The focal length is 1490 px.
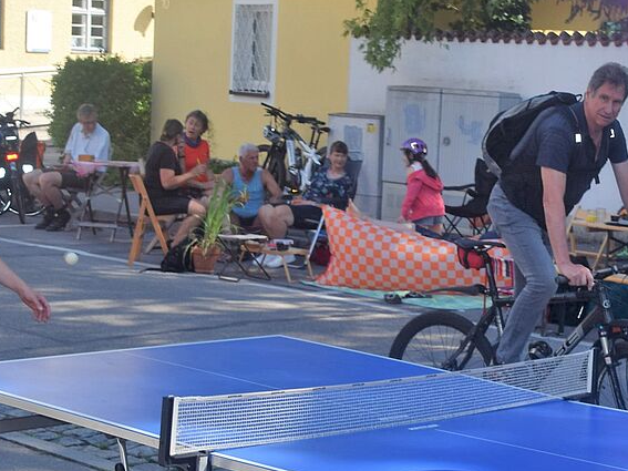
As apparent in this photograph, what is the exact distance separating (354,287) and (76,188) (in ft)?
17.3

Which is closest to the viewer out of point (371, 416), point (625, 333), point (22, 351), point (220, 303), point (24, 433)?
point (371, 416)

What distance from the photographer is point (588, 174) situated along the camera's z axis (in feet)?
22.7

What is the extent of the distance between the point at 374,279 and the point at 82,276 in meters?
2.63

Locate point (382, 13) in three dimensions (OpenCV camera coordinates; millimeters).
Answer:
(883, -2857, 19230)

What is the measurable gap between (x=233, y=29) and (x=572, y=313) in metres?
17.0

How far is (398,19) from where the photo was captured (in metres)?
18.9

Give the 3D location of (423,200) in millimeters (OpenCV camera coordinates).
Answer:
(1087, -352, 14801)

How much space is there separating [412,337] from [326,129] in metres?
12.8

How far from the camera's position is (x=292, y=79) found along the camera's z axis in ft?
72.9

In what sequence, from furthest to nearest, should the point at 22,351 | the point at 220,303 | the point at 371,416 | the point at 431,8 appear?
1. the point at 431,8
2. the point at 220,303
3. the point at 22,351
4. the point at 371,416

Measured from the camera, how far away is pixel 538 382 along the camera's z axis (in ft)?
16.1

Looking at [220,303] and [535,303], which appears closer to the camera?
[535,303]

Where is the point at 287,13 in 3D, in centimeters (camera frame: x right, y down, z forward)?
(-39, -328, 2224)

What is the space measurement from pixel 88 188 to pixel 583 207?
18.9ft

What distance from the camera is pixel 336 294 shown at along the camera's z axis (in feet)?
43.4

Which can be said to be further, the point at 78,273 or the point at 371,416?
the point at 78,273

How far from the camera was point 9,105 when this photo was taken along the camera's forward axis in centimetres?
3710

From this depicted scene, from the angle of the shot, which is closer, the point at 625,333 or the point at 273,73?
the point at 625,333

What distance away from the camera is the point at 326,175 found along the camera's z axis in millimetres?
15841

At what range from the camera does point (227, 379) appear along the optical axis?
5001mm

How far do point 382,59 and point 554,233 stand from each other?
520 inches

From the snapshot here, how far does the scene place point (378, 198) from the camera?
19.5m
